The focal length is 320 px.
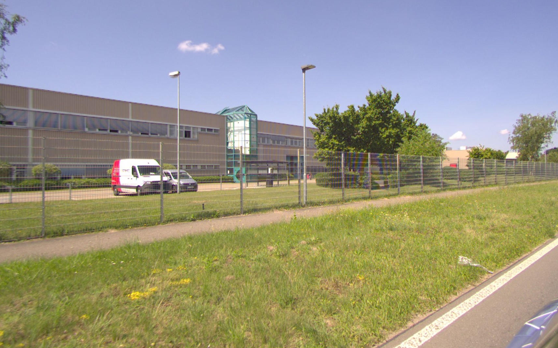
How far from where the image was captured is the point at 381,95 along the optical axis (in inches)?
1064

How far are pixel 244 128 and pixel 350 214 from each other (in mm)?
41982

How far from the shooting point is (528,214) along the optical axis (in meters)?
9.89

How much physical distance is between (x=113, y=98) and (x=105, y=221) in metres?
35.7

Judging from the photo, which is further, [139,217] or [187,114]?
[187,114]

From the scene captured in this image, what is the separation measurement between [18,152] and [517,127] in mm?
60021

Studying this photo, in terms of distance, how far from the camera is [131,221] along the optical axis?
320 inches

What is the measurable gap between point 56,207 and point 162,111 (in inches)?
1459

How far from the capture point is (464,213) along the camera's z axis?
34.2 ft

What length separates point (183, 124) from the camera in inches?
1783

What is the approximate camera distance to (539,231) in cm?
742

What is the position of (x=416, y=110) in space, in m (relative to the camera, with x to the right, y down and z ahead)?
(17.28, -7.75, 40.86)

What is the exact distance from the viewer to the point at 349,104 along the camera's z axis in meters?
27.6

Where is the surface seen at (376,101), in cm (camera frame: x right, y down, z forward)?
(813, -579, 2688)

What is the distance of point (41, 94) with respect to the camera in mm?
33386

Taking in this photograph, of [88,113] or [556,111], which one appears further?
[556,111]

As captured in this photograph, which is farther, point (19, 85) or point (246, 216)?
point (19, 85)

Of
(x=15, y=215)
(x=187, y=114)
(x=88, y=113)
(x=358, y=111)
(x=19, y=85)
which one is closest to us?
(x=15, y=215)

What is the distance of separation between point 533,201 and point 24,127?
41190mm

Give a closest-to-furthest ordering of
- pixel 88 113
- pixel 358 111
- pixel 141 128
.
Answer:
pixel 358 111, pixel 88 113, pixel 141 128

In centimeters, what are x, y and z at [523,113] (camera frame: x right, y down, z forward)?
(3283, -793, 4373)

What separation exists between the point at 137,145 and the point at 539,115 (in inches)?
2126

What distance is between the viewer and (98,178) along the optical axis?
119 feet
